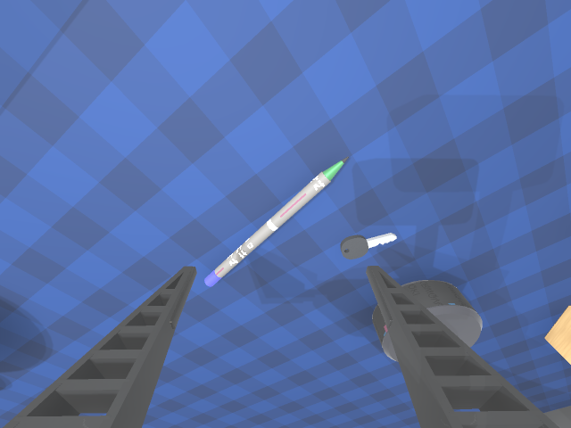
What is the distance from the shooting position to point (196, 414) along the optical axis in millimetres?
344

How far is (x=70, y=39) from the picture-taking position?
12.1 cm

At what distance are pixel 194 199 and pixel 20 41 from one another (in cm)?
11.1

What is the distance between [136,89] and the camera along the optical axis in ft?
0.44

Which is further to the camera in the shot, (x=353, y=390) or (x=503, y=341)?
(x=353, y=390)

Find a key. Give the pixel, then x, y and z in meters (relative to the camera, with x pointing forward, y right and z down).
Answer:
(362, 244), at (0.193, 0.060, 0.024)

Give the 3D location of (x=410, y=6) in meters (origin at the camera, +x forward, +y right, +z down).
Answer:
(0.121, 0.061, -0.101)

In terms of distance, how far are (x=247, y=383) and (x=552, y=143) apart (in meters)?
0.37

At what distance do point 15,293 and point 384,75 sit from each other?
324mm

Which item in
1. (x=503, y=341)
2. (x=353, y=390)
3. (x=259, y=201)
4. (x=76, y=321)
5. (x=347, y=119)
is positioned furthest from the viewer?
(x=353, y=390)

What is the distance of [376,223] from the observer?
0.615 feet

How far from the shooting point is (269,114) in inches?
5.65

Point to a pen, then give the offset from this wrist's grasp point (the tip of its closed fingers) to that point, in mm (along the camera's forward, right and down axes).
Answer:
(275, 222), offset (32, -5, -26)

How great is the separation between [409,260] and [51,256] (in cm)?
28.5

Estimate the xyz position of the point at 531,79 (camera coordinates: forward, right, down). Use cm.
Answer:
(14.0, 13.9, -7.6)

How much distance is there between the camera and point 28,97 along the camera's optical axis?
5.25 inches

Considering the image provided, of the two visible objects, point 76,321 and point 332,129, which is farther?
point 76,321

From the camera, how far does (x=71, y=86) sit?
132 mm

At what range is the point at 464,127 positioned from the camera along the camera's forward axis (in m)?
0.15
